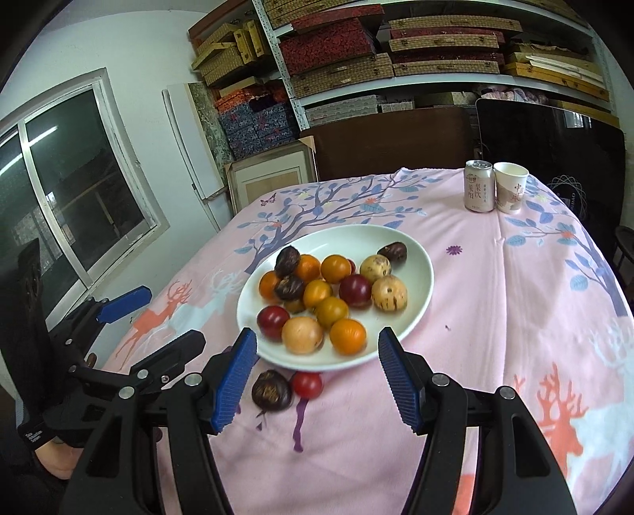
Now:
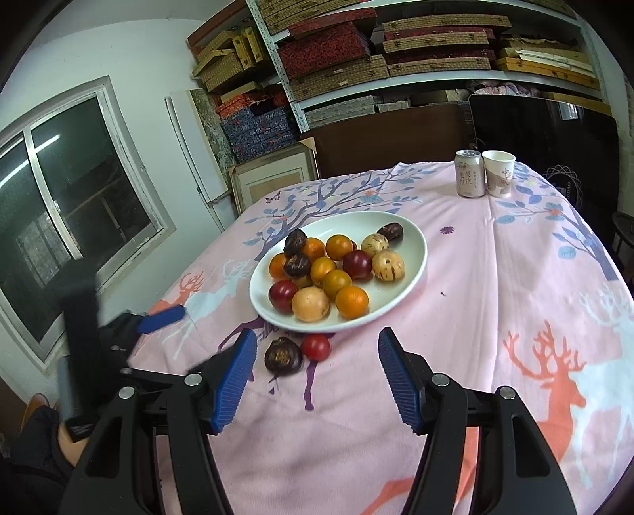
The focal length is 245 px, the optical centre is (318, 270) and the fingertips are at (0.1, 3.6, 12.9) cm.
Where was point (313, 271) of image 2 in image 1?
[306, 296]
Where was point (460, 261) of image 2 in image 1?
[467, 289]
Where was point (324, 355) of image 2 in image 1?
[315, 393]
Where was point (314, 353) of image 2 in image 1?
[304, 390]
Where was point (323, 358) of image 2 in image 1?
[314, 396]
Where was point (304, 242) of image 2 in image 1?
[297, 262]
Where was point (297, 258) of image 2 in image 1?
[289, 280]
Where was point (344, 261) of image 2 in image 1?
[341, 285]
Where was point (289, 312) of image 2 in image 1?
[279, 341]
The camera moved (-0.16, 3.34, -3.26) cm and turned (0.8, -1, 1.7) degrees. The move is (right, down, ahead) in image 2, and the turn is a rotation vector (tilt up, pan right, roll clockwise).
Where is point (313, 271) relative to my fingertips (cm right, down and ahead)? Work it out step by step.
Same point in image 1: (306, 296)
Lens distortion: small
Without the rotation = (306, 296) rotated by (-0.8, 1, -1.7) degrees = (311, 300)
Disparity in y = 300 − 271 = 29 px
Pixels from centre = 300 − 270 = 30 px
Depth = (focal length × move down − pixels from centre × move ahead) / disparity = (245 × 3.34 − 30 × (-3.26)) / 29 = (818.3 − (-97.8)) / 29 = 916.1 / 29 = 31.6 cm
Right of the camera = (x − centre x) × depth / focal length = (313 − 318) × 31.6 / 245 = -0.6 cm
Down from the camera = (y − centre y) × depth / focal length = (271 − 270) × 31.6 / 245 = 0.1 cm
From the fingertips = (right, down, depth) − fingertips = (-0.6, 0.1, 31.6) − (0.1, 3.6, 12.9) = (-0.7, -3.5, 18.7) cm
If I closed now, would that point be between the fingertips? no
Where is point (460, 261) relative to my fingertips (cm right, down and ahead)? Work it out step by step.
Same point in image 1: (467, 289)
Lens distortion: too large to triangulate
Estimated depth ≈ 29.3 cm
Right of the camera ≈ 19.3 cm
Down from the camera ≈ -1.2 cm
From the fingertips = (right, down, depth) − fingertips = (19.3, -1.2, 29.3) − (0.1, 3.6, 12.9) = (19.2, -4.8, 16.4) cm
If I closed now, would that point be between the fingertips? no
